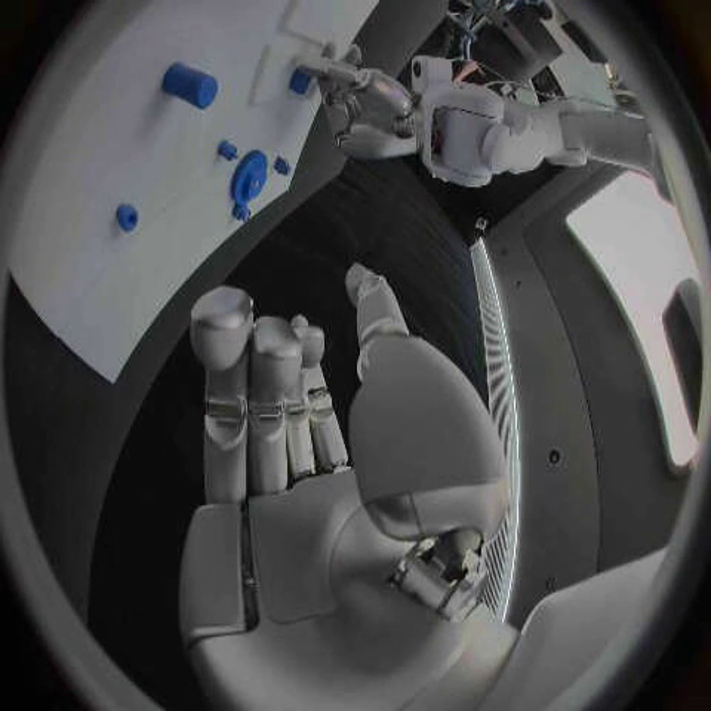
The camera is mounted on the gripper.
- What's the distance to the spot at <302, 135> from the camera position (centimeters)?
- Around 25.3 cm
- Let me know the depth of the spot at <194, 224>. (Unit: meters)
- Around 0.162 m
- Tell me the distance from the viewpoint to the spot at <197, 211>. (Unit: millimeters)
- Around 154 mm
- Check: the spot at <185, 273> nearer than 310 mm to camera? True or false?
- True
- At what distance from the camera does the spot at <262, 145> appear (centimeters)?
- Around 18.5 cm
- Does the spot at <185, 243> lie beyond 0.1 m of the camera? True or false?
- True
